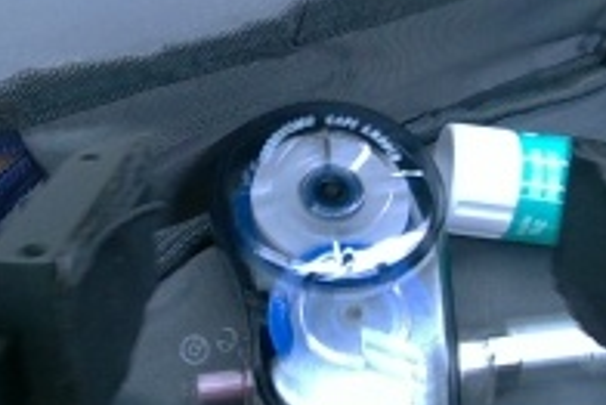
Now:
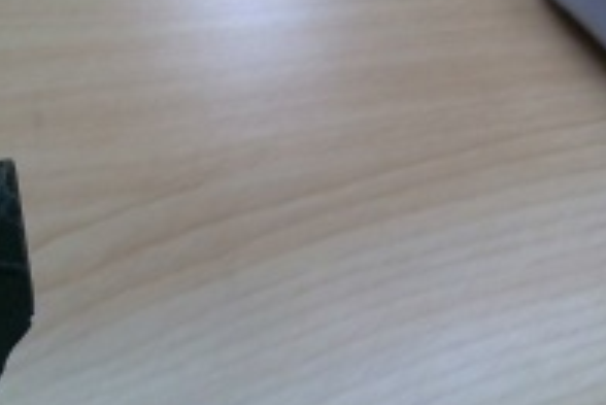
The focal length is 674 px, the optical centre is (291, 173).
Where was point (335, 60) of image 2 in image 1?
out of view
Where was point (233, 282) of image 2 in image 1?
out of view
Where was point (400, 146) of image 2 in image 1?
out of view
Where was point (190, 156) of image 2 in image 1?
out of view
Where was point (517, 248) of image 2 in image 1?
out of view
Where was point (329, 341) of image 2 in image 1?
out of view
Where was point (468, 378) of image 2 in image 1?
out of view
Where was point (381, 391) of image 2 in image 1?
out of view
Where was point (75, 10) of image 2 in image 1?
out of view
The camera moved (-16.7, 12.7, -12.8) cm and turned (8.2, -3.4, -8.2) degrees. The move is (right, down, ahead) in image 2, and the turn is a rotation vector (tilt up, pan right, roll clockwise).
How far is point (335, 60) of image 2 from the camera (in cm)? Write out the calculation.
In image 1: out of view, so can't triangulate
Depth by eye ~ 23.3 cm
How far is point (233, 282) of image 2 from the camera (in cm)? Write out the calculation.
In image 1: out of view, so can't triangulate
Depth by eye ~ 17.5 cm
